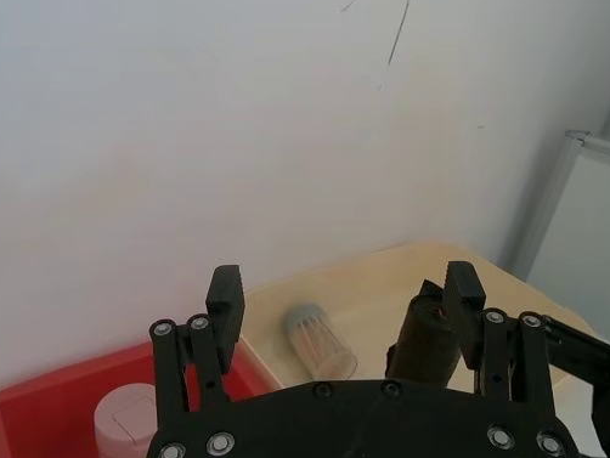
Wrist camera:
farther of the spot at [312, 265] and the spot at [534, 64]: the spot at [534, 64]
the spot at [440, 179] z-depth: 0.64 m
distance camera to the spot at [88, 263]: 0.36 m
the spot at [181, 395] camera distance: 0.13 m
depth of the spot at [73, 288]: 0.36 m
